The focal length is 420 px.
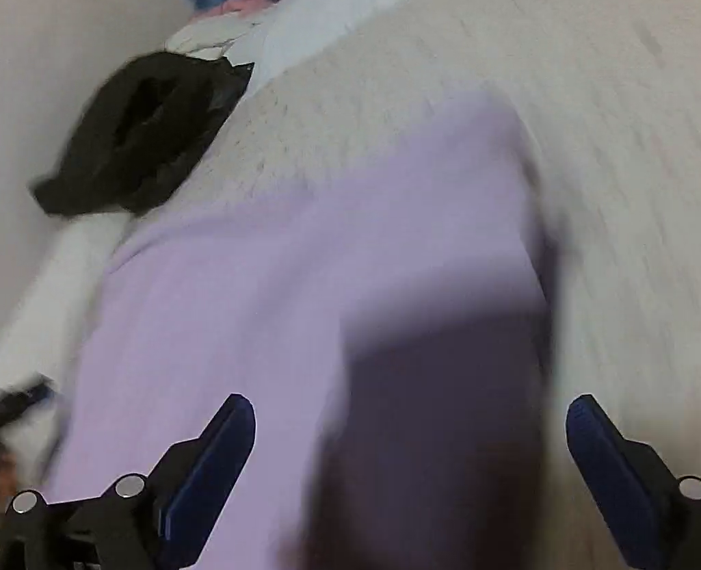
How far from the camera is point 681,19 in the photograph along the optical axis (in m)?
0.256

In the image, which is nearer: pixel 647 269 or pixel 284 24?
pixel 647 269

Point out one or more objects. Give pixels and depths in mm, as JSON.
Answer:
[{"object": "black garment", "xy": [137, 134], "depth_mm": 773}]

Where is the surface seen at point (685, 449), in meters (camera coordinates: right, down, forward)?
(0.162, 0.084, 0.146)

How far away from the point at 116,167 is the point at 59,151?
1.716 feet

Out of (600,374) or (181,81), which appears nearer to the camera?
(600,374)

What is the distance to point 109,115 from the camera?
0.821m

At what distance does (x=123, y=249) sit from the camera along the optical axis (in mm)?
533

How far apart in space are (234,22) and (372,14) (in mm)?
597

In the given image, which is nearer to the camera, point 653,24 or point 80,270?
point 653,24

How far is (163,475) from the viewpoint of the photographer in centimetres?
8.0

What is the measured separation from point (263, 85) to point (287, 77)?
88mm

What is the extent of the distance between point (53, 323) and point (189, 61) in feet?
2.283

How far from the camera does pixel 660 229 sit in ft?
0.670

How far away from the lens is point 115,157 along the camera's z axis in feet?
2.498

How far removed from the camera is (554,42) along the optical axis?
347 mm

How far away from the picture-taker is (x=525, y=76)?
0.343 metres

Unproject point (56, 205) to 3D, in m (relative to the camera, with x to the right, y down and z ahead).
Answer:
(-0.763, -0.197, 0.865)
